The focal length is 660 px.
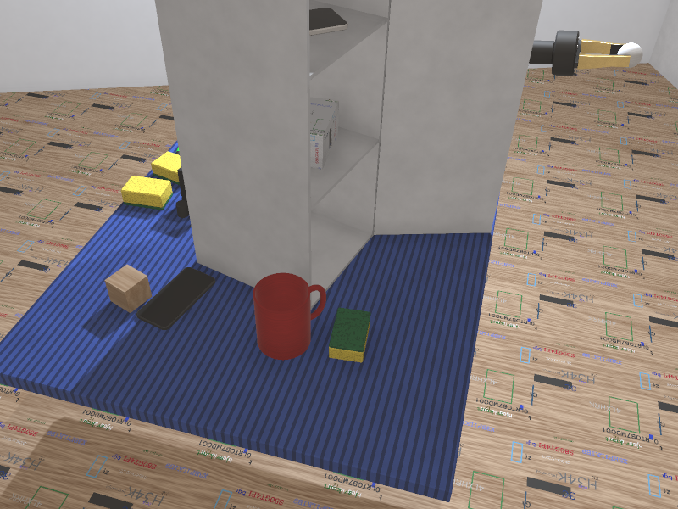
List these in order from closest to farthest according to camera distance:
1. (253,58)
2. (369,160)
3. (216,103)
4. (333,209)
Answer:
(253,58), (216,103), (369,160), (333,209)

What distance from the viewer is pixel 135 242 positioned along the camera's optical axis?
1284mm

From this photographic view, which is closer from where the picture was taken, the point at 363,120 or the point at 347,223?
the point at 363,120

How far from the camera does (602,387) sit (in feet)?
7.104

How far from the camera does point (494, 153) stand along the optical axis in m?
1.201

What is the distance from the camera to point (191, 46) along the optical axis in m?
0.934

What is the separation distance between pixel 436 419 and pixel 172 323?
466 mm

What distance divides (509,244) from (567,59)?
1.566 m

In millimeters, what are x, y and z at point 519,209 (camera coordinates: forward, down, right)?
(2879, -197, 784)

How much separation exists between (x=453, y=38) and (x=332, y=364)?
55.5 centimetres

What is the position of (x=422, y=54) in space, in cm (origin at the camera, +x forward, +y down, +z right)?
(106.7, -32.2, 13.5)

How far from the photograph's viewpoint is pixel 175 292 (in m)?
1.172

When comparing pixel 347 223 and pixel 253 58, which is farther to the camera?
pixel 347 223

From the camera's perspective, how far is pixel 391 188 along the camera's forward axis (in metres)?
1.240

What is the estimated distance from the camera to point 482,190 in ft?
4.114

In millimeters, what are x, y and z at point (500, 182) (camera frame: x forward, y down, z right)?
(1244, -135, 304)

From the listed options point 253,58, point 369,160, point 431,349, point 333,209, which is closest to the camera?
point 253,58

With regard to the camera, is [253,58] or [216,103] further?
[216,103]

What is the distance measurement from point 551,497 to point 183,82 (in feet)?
5.044

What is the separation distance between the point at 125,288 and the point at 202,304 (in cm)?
13.2

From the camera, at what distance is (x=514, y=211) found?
9.397ft

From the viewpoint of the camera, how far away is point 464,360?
1.081m

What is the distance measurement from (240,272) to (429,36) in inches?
20.32
